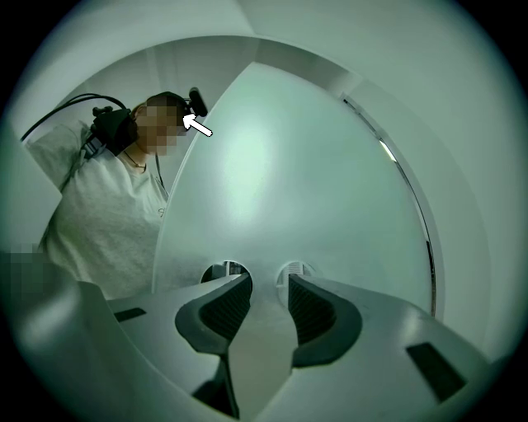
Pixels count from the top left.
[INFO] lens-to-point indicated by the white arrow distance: 0.270 metres
